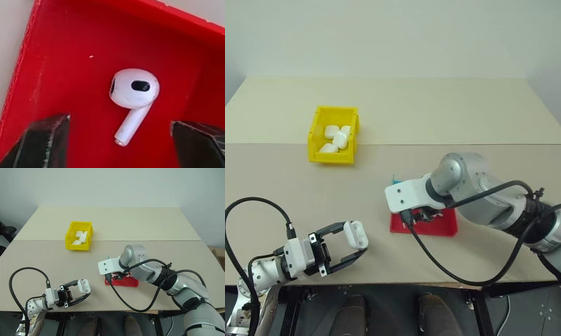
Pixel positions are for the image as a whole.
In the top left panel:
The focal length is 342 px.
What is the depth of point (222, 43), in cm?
11.3
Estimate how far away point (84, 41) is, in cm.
12.5
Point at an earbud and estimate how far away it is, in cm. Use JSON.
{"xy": [129, 97], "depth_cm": 12.3}
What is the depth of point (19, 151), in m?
0.076
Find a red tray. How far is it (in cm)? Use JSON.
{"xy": [58, 56], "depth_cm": 12.4}
